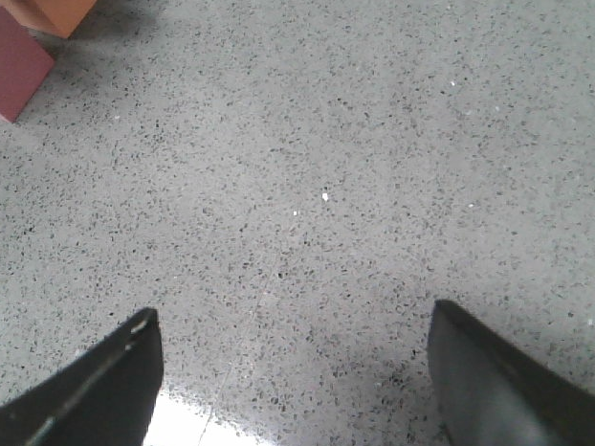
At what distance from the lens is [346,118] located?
0.306 m

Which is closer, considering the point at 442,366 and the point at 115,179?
the point at 442,366

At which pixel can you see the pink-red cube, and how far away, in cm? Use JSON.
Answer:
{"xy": [15, 70], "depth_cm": 33.8}

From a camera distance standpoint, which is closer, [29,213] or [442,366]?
[442,366]

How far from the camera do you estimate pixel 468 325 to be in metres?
0.100

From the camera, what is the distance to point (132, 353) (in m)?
0.096

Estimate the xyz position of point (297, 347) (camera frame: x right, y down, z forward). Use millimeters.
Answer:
(0, 67, 257)

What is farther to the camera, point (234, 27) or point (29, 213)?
point (234, 27)

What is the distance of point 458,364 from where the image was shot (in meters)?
0.100

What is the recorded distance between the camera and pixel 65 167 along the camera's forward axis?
12.89 inches

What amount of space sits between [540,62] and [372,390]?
226 millimetres

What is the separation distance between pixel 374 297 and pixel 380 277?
12 millimetres

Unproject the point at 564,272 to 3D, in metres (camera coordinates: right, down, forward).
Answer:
(0.139, 0.026, 0.249)

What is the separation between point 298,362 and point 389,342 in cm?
4.9

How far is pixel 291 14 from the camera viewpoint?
1.139ft

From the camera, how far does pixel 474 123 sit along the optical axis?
290 mm

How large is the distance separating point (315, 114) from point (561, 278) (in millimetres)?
173

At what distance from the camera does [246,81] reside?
0.330m

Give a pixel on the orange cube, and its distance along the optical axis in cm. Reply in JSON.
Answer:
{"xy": [54, 9], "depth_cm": 35.3}
